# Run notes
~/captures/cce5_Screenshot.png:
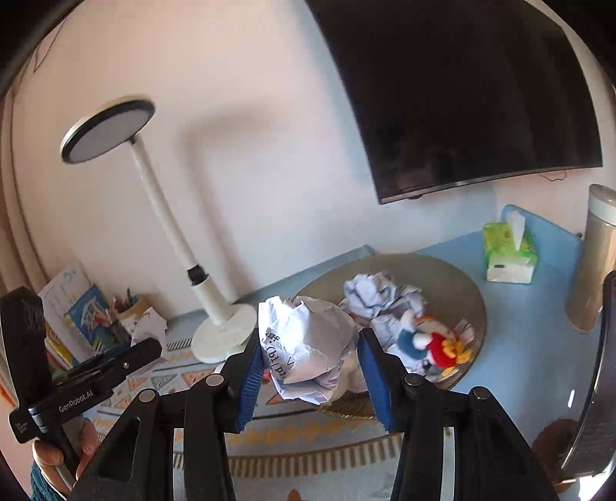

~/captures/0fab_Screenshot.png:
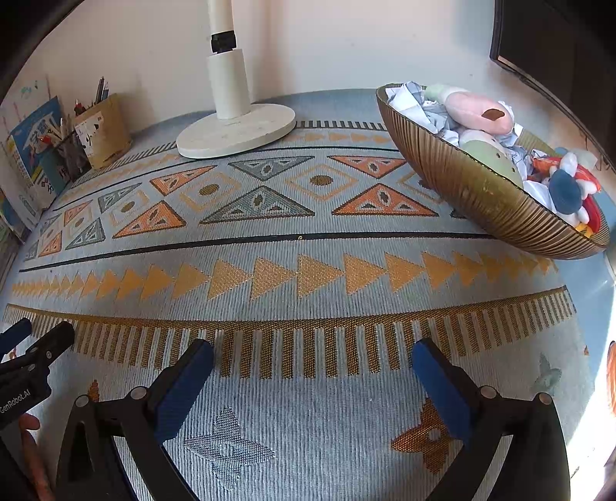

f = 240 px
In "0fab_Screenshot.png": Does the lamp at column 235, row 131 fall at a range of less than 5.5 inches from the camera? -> No.
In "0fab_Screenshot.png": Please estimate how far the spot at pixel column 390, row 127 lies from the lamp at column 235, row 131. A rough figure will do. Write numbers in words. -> Seven inches.
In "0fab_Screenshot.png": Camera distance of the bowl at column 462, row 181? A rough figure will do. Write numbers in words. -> Four inches.
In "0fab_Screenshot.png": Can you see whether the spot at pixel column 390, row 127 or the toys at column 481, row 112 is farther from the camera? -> The spot at pixel column 390, row 127.
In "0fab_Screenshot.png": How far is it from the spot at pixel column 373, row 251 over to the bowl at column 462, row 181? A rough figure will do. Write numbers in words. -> Three inches.
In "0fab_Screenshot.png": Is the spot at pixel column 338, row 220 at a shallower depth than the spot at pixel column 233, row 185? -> Yes.
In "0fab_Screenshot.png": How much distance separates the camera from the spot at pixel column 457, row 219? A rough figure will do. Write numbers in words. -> Seven inches.
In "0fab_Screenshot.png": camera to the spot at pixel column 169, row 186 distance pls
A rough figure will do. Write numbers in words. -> Eight inches.
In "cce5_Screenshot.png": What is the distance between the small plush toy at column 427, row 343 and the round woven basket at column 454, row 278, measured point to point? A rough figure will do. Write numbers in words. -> Six inches.
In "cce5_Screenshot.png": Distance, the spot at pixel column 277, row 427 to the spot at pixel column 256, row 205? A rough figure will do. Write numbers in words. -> Fifteen inches.
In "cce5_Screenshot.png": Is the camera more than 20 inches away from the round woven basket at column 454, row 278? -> No.
